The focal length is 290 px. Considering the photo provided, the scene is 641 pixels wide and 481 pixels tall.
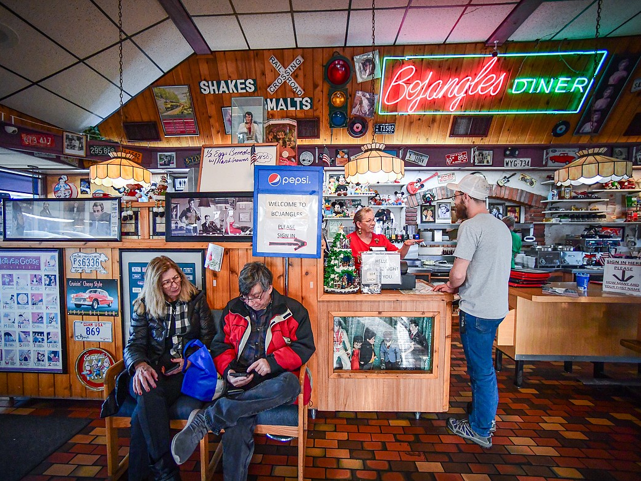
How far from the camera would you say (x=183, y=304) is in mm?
1981

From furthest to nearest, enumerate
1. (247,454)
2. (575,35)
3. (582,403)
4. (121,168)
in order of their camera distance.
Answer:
(575,35)
(121,168)
(582,403)
(247,454)

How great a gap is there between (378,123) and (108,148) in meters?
5.29

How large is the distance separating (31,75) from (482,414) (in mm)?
7059

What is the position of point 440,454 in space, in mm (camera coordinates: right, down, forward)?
(850, 1516, 2078)

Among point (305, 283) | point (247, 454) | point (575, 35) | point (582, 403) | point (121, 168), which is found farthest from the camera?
point (575, 35)

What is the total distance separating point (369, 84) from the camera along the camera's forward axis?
5.60 m

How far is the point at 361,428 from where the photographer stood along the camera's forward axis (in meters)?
2.34

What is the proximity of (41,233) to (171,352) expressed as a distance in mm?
1722

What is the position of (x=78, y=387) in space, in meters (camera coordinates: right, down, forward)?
(-2.15, 1.30, 2.48)

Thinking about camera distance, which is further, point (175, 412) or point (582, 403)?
point (582, 403)

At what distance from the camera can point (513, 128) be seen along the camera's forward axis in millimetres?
6084

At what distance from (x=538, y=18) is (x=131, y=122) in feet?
25.3

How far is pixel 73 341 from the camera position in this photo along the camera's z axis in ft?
8.02

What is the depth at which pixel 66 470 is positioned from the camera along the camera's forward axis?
6.05 ft

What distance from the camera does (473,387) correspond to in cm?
220

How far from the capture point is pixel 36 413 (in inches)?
94.4

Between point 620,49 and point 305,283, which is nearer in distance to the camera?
point 305,283

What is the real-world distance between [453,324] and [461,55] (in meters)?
4.74

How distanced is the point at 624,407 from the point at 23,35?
312 inches

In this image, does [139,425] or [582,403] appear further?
[582,403]

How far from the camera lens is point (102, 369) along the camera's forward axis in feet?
8.02

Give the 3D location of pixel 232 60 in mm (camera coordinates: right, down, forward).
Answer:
(-1659, -3358, 5336)
